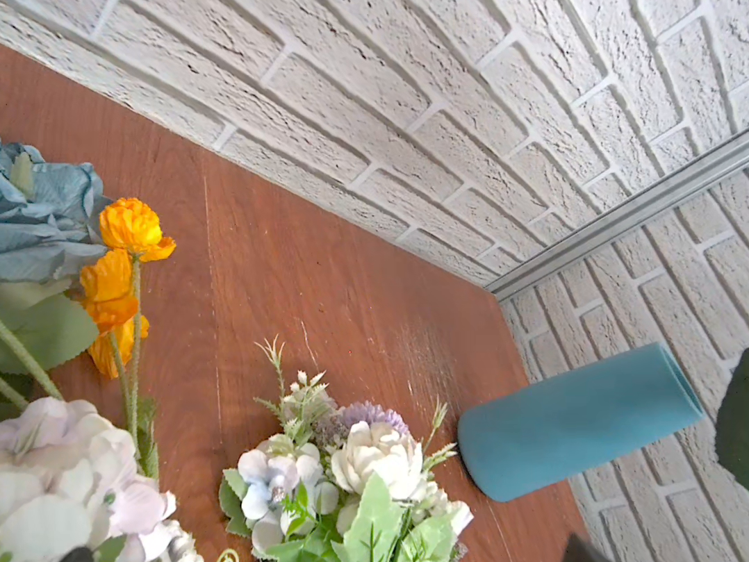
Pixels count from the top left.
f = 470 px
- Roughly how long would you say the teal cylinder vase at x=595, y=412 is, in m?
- Somewhere around 0.215m.
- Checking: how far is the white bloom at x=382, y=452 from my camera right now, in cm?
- 26.6cm from the camera.
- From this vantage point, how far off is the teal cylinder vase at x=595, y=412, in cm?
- 43.4cm.
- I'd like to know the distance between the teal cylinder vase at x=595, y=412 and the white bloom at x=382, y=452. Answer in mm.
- It's about 274mm.
